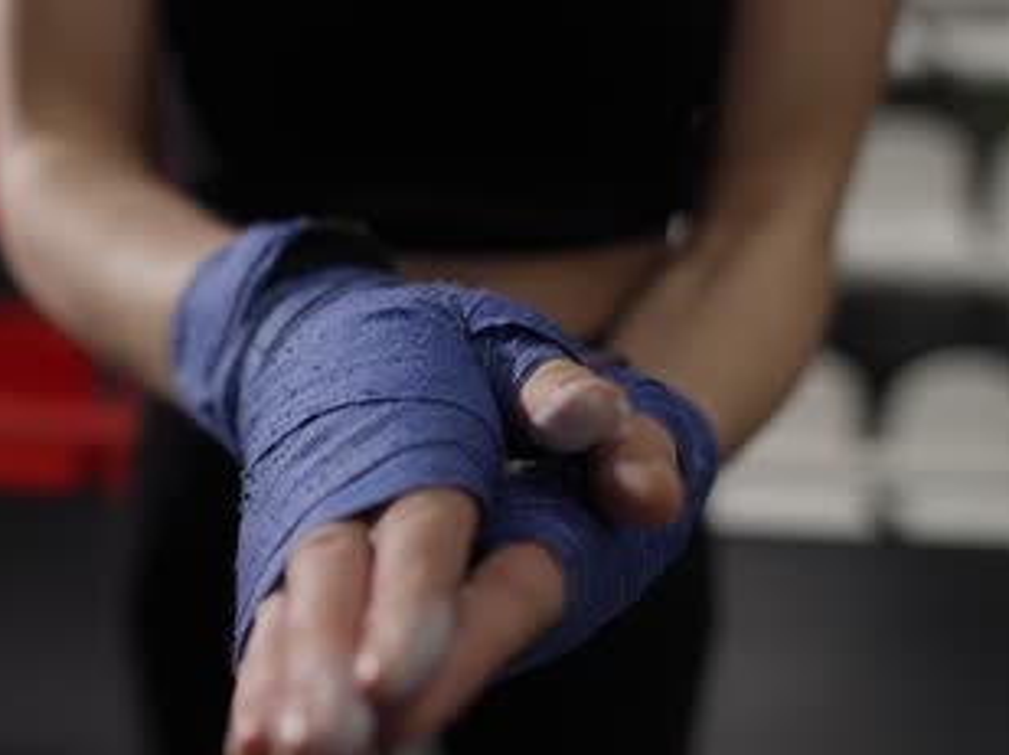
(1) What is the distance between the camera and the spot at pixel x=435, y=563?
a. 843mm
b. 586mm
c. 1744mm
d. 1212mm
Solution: a
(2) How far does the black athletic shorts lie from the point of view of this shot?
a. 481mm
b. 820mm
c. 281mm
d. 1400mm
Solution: d
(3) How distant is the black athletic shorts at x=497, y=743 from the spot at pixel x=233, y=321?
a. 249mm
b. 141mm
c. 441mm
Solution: c
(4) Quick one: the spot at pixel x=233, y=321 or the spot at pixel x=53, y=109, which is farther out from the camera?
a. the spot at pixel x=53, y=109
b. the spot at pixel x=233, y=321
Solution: a
